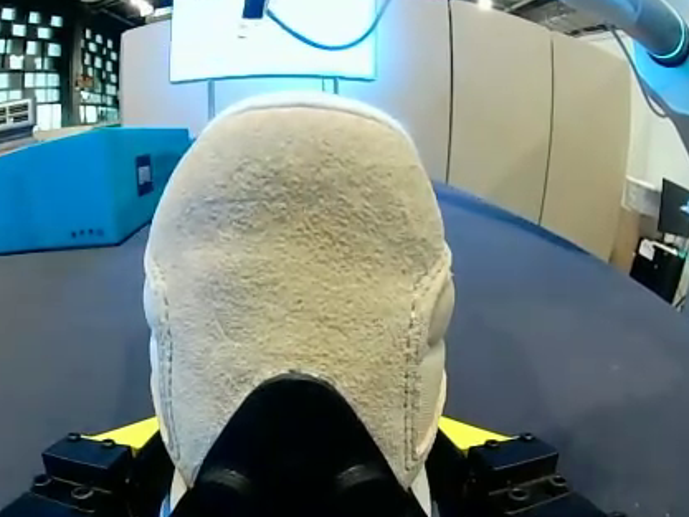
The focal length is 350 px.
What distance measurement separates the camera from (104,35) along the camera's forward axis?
4300 millimetres

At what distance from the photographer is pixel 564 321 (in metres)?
0.24

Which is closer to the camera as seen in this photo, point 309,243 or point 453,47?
point 309,243

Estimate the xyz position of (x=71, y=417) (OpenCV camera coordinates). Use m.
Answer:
(-0.128, 0.074, 0.115)

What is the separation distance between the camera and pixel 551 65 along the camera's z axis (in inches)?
75.58

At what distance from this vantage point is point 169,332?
64 millimetres

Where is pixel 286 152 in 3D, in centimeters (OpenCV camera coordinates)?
(-1.1, -2.0, 6.4)

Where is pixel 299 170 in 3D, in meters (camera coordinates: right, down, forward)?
(-0.008, -0.017, 0.065)

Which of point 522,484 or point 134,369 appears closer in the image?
point 522,484

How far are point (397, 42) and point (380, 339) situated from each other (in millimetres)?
2342

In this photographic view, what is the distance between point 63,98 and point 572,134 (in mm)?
7129

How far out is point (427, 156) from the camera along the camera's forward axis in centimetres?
216.3

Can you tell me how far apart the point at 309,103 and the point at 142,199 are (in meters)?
0.45

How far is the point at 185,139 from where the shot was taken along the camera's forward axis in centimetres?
60.9

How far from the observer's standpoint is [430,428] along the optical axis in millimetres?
75

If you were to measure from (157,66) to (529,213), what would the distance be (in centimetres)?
290.6

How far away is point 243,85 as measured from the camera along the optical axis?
2.11 metres

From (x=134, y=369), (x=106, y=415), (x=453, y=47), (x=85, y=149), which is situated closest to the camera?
(x=106, y=415)

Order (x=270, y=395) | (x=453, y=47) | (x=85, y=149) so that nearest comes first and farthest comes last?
1. (x=270, y=395)
2. (x=85, y=149)
3. (x=453, y=47)

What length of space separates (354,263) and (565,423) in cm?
15.4

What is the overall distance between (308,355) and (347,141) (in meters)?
0.04

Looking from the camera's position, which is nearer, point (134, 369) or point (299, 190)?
point (299, 190)

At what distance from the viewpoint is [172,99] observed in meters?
2.13
